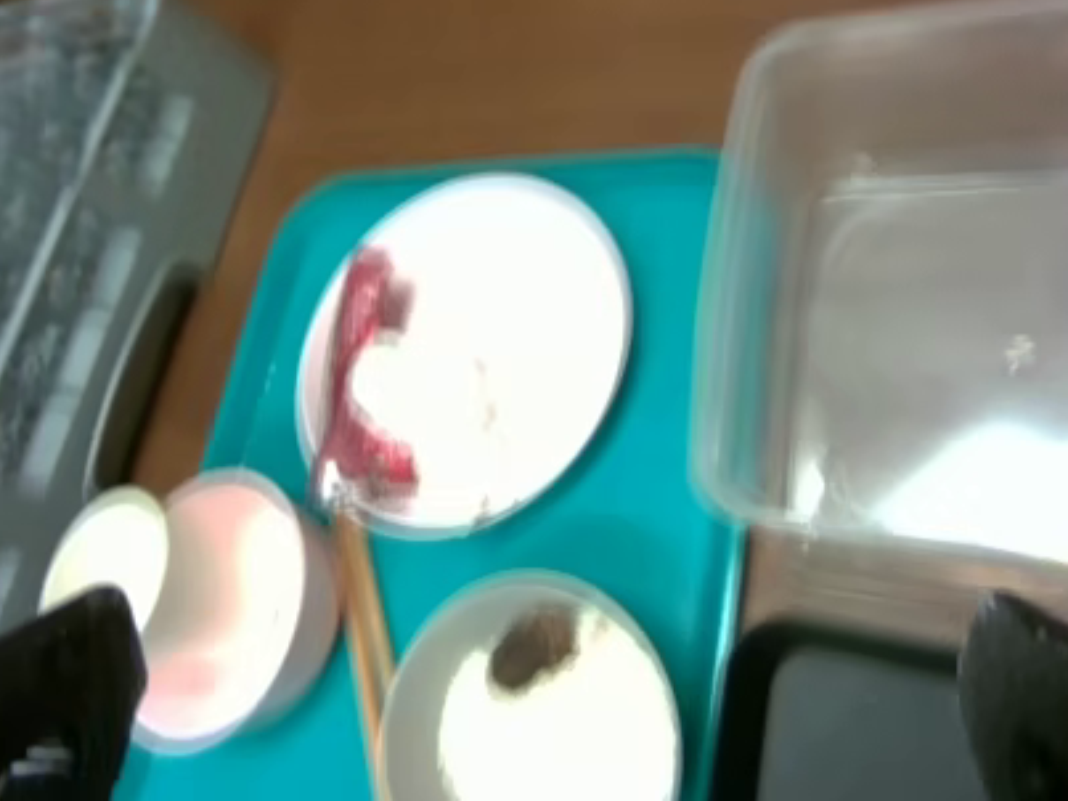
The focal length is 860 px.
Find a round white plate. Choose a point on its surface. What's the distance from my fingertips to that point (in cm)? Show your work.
Where the fingertips would meet: pixel (544, 636), depth ≈ 9.5 cm
Round white plate: pixel (504, 253), depth ≈ 45.9 cm
Ahead = object depth - fingertip depth = 45.9 - 9.5 = 36.4 cm
Right of the fingertips ≈ -2.2 cm
Down from the fingertips ≈ -7.0 cm
Distance = sqrt(ahead^2 + right^2 + down^2) = sqrt(36.4^2 + (-2.2)^2 + (-7.0)^2) = 37.1 cm
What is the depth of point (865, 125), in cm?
36.1
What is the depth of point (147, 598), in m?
0.359
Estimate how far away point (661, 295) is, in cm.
41.8
